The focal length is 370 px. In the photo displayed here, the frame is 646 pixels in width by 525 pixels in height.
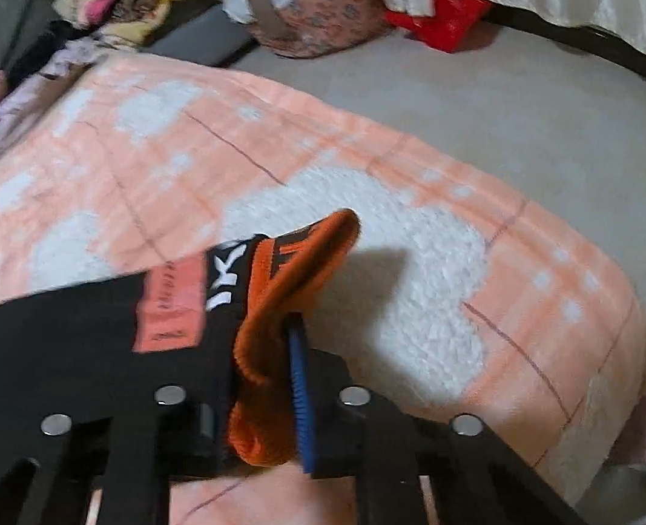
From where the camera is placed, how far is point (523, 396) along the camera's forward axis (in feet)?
0.360

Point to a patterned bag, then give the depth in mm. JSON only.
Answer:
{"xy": [325, 10], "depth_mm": 1022}

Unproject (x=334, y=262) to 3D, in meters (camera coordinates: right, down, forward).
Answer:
(0.004, 0.000, 0.124)

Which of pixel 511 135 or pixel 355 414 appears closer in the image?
pixel 355 414

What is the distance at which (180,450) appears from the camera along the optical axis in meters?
0.064

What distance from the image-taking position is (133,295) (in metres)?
0.179

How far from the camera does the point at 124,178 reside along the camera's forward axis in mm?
248

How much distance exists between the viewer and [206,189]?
213mm

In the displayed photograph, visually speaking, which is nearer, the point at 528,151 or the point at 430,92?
the point at 528,151

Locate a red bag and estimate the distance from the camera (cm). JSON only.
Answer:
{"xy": [446, 10], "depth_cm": 90.4}

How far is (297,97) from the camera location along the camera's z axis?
237 millimetres

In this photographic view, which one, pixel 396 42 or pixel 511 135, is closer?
pixel 511 135

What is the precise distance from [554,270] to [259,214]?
0.144m

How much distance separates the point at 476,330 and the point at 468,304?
1.1 cm

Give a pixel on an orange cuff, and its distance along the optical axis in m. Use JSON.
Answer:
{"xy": [300, 270], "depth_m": 0.117}

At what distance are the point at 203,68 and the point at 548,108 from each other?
866 mm

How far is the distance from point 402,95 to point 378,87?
3.71 inches

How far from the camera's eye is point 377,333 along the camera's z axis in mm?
138

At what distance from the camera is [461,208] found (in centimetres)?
15.6

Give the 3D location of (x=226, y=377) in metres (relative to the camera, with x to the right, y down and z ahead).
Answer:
(-0.023, 0.029, 0.086)
